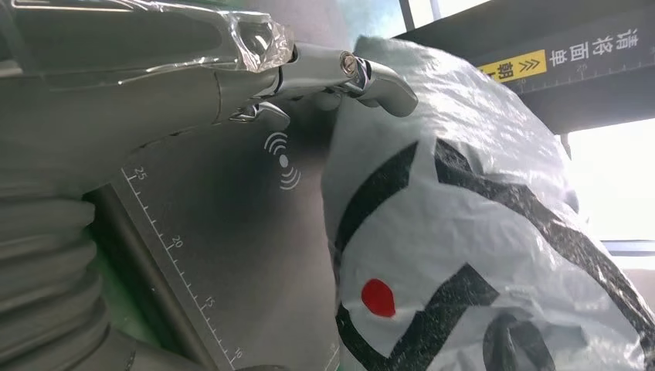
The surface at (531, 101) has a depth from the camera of 33 cm.
